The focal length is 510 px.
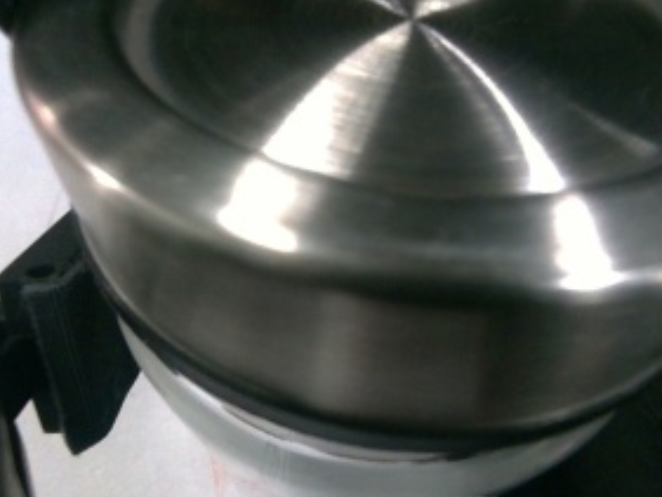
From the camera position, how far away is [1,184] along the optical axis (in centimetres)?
26.5

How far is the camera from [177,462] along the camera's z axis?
7.85 inches

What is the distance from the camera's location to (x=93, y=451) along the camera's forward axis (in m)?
0.199

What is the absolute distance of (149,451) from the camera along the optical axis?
0.659 ft

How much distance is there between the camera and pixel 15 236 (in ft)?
0.815

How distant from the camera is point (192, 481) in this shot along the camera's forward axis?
0.644 ft

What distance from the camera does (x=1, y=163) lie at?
0.895 ft
